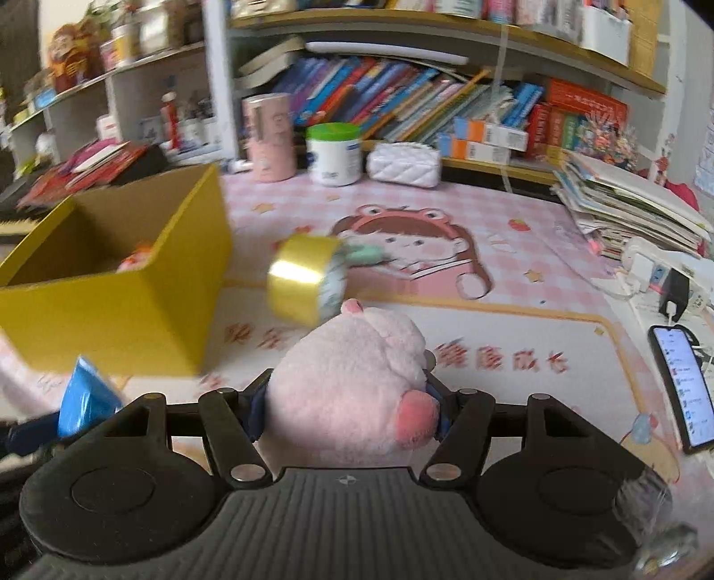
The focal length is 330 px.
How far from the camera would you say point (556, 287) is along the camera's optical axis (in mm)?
359

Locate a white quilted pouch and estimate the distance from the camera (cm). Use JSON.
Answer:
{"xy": [404, 165], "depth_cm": 53.5}

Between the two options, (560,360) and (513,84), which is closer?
(560,360)

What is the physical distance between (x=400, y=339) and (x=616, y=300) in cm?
40.0

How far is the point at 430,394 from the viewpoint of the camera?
0.110m

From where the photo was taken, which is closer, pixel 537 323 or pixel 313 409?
pixel 313 409

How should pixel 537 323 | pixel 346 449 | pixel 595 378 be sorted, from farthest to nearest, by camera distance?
1. pixel 537 323
2. pixel 595 378
3. pixel 346 449

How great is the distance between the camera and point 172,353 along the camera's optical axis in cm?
24.2

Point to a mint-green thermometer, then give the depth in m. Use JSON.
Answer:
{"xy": [366, 253], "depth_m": 0.378}

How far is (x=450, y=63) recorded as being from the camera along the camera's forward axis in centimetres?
52.0

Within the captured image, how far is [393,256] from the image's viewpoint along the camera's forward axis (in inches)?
15.85

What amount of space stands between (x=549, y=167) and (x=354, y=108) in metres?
0.440

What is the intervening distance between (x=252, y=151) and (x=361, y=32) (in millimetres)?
353

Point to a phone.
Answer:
(683, 383)

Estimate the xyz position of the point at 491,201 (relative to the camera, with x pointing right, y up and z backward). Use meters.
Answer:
(0.261, 0.171, -0.540)

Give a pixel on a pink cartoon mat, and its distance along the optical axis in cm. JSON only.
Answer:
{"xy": [513, 321], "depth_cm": 31.8}

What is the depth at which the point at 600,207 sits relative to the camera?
0.380 metres

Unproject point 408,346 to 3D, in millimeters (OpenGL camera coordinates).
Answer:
(24, -19, -127)

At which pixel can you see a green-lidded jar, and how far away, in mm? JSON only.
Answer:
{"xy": [335, 153], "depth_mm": 523}

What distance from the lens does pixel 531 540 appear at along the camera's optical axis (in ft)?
0.116

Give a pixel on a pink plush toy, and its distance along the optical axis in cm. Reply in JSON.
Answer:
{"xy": [352, 388], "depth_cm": 10.4}

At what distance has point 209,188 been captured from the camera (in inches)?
12.44

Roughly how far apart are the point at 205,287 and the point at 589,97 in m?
0.813
